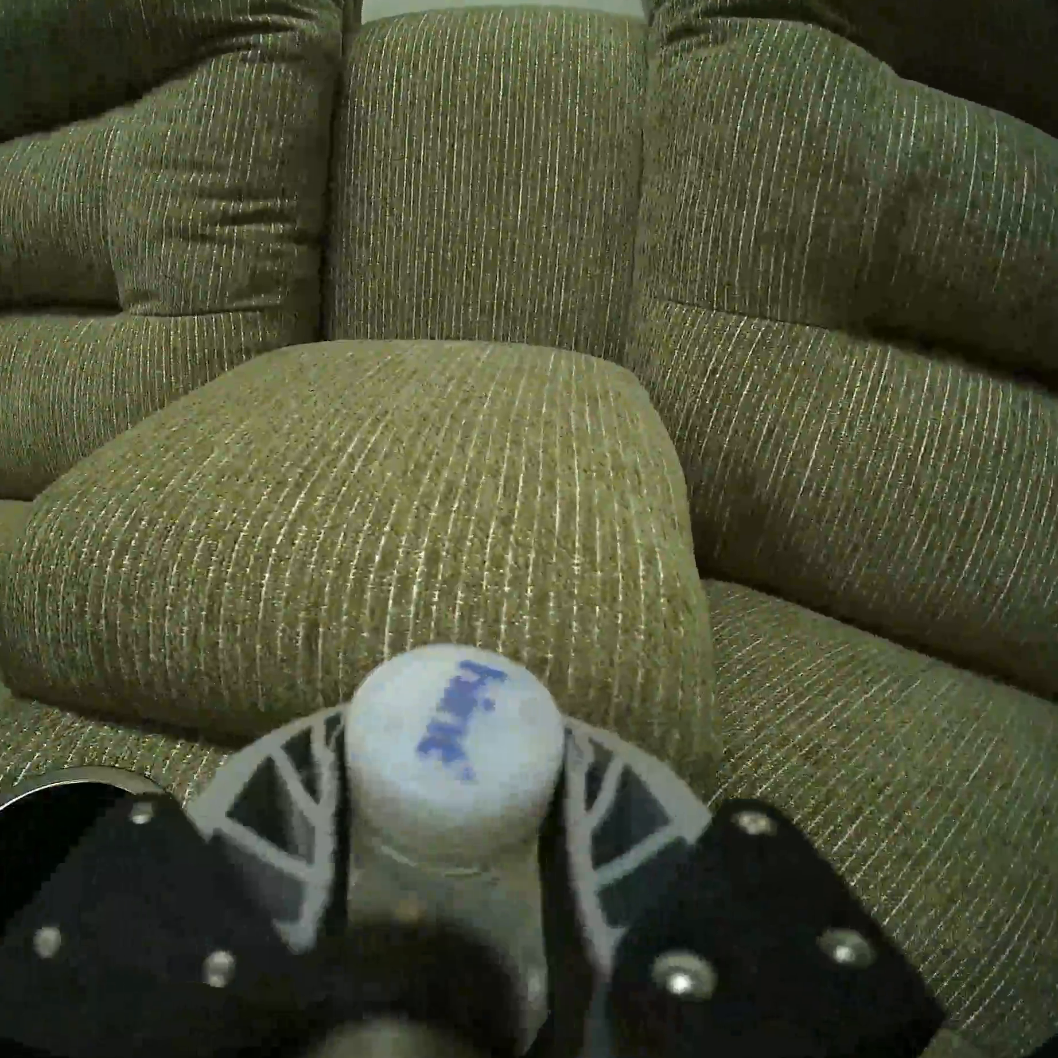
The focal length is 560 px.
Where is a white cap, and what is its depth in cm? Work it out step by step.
Position in the image: (456, 736)
Endpoints: (346, 745), (560, 764)
Size in the image = sqrt((560 - 346)**2 + (764 - 745)**2) = 215 px
Real size ~ 3.5 cm
Depth = focal length * real size / size in the image = 560 * 3.5 / 215 = 9.1 cm
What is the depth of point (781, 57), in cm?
30.4
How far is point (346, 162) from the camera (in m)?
0.492
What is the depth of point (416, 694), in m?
0.091
